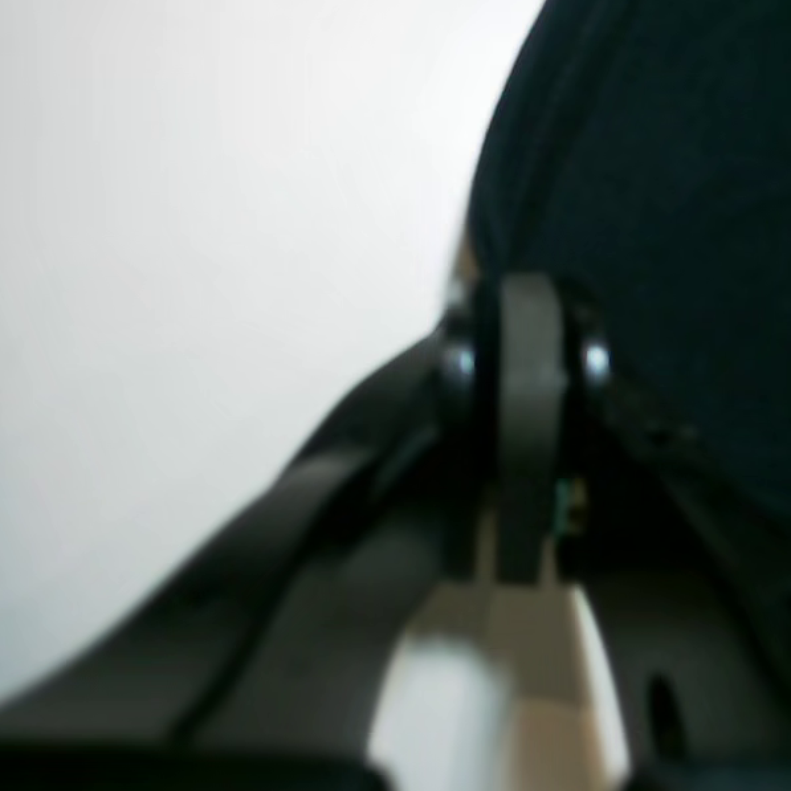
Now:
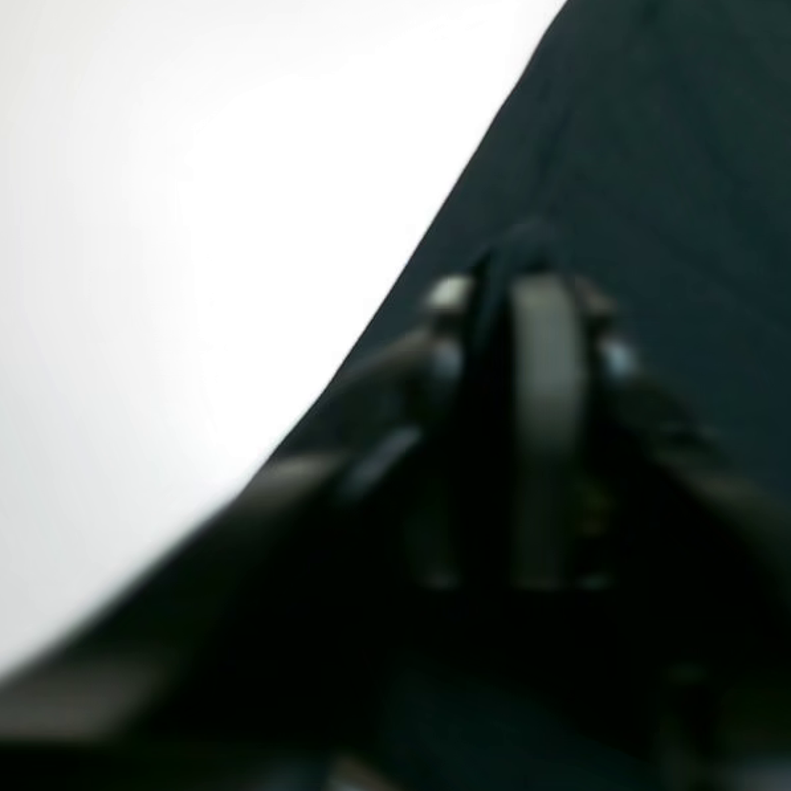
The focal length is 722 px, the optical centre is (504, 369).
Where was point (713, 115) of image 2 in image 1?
out of view
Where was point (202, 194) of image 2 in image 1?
out of view
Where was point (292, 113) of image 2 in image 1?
out of view
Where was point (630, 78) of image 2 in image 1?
out of view
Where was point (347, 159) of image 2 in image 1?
out of view
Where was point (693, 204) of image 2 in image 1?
out of view
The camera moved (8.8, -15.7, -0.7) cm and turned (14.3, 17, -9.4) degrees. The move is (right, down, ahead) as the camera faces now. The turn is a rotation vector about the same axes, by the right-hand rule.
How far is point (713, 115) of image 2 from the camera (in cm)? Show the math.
Same point in image 1: out of view, so can't triangulate
Estimated depth ~ 31.1 cm
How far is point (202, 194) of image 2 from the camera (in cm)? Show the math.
Same point in image 1: out of view, so can't triangulate
Estimated depth ~ 22.1 cm
